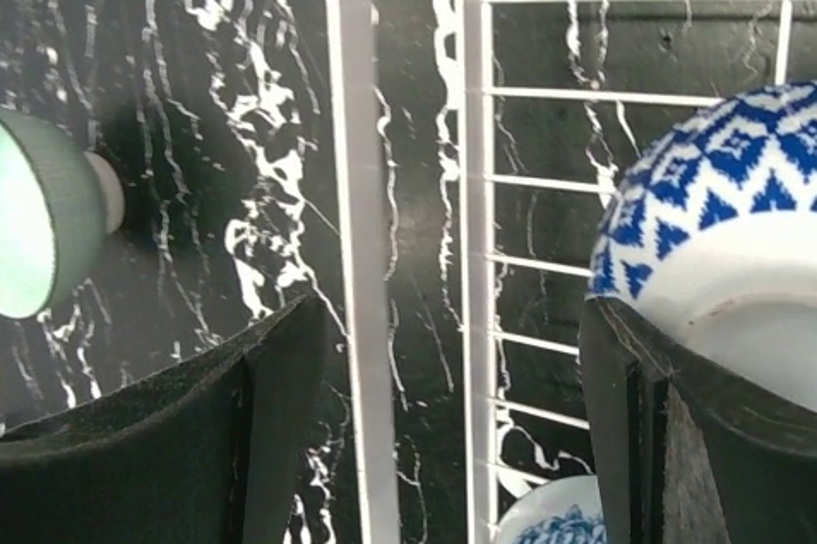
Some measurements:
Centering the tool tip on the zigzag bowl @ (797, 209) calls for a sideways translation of 2.5 inches to the right.
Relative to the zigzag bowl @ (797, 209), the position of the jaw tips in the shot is lower.
